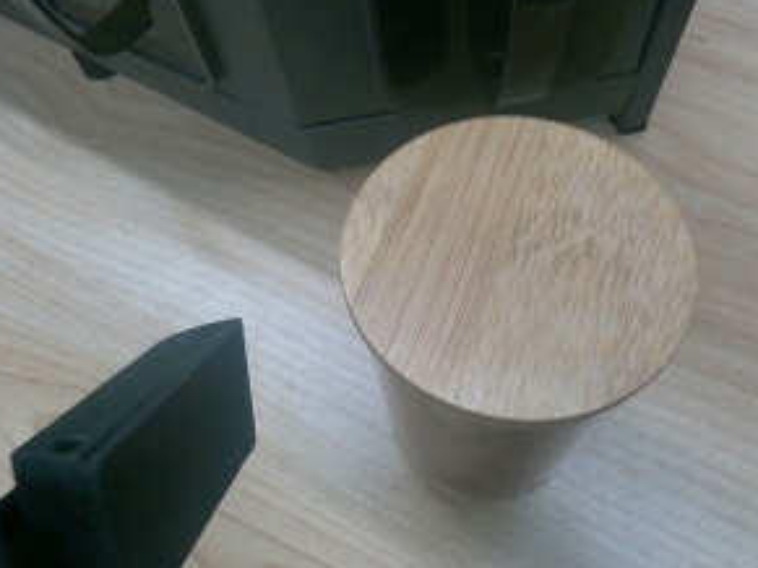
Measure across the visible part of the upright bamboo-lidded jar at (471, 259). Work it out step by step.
Actual size ≈ 6.0 cm
Edge pixels: (380, 163), (610, 404)
Apparent size = √((610 − 380)² + (404 − 163)²) = 333 px
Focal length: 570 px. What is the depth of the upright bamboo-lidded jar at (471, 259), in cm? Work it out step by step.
Distance from the camera = focal length × actual size / apparent size = 570 × 6.0 / 333 = 10.3 cm
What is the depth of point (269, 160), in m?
0.21
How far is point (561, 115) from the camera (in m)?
0.21
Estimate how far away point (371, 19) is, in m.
0.16
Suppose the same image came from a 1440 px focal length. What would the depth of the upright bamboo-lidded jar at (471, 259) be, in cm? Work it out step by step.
Distance from the camera = focal length × actual size / apparent size = 1440 × 6.0 / 333 = 25.9 cm
